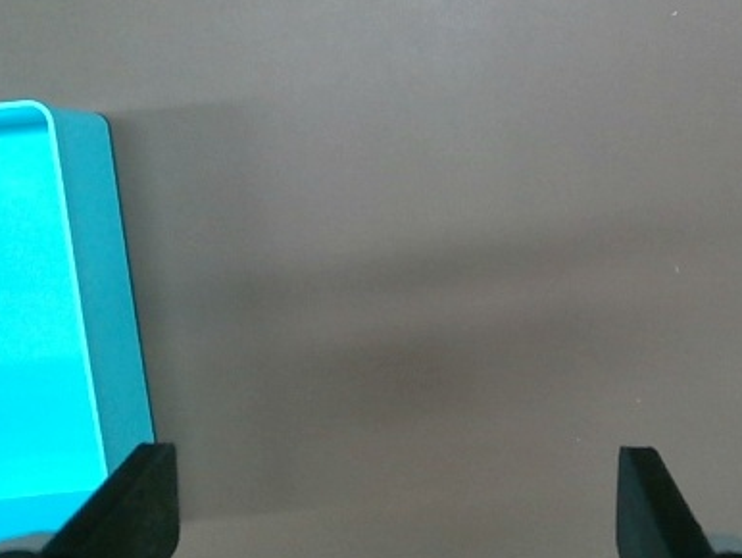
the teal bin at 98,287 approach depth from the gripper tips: 0.31 m.
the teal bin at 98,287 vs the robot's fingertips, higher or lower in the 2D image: Higher.
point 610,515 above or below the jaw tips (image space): Below.
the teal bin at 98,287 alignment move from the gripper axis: Left by 0.22 m; down by 0.04 m.
